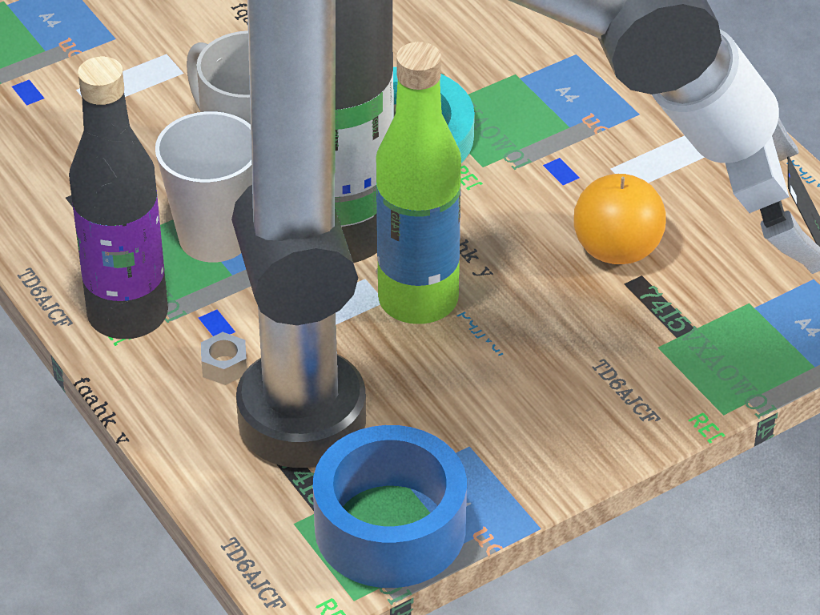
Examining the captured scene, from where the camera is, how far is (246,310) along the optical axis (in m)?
1.896

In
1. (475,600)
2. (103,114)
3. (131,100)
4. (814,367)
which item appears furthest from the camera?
(475,600)

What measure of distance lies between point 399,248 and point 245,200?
176 mm

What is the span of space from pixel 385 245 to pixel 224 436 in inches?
7.09

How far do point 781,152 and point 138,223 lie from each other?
1.494 ft

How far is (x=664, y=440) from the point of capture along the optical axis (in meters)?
1.806

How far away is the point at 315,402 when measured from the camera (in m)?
1.767

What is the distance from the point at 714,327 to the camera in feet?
6.177

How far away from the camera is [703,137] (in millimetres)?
1647

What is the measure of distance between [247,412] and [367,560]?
0.151 meters

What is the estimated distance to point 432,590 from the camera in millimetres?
1720

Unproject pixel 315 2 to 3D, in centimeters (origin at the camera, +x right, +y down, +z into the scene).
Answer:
(-5.6, -18.0, 152.0)

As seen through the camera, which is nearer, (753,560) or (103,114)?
(103,114)

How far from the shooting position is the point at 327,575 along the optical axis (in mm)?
1722

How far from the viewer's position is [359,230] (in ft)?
6.261

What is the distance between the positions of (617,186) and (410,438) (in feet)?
0.920

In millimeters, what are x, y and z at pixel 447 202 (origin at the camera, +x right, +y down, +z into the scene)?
(26, -74, 1809)

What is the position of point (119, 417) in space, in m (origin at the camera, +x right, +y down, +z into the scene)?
(-0.206, 0.078, 1.822)

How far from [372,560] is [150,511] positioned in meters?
0.878

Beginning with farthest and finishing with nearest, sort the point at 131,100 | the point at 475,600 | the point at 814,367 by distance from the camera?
1. the point at 475,600
2. the point at 131,100
3. the point at 814,367

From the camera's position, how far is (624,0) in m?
1.537
